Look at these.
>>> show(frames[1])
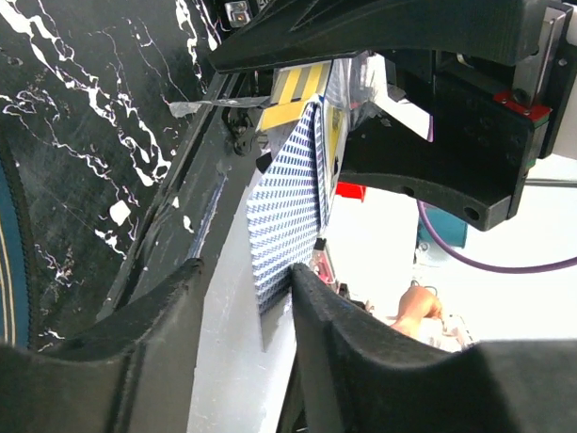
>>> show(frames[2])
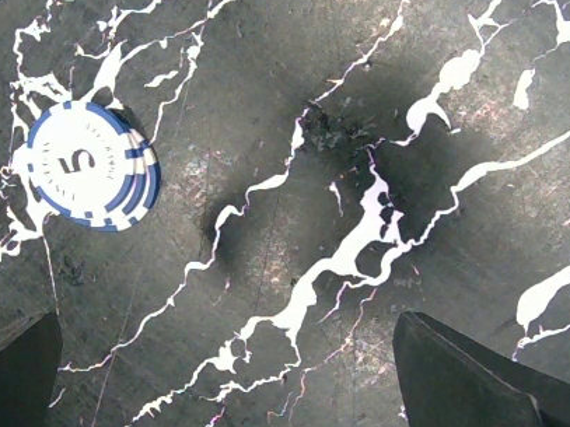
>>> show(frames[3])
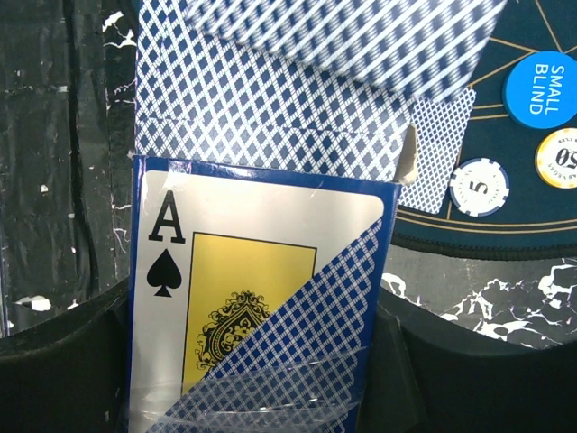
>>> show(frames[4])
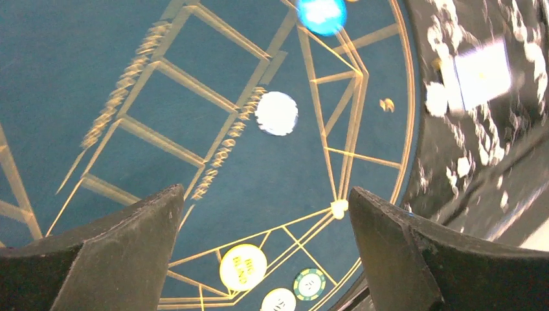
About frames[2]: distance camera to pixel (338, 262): 21 cm
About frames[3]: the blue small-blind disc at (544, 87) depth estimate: 27 cm
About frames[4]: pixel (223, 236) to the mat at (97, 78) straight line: 19 cm
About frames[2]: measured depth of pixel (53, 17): 20 cm
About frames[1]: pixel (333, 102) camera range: 17 cm
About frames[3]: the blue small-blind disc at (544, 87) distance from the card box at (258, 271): 27 cm
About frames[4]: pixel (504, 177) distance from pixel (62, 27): 58 cm
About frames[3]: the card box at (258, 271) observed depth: 10 cm
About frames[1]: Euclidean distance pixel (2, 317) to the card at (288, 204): 20 cm
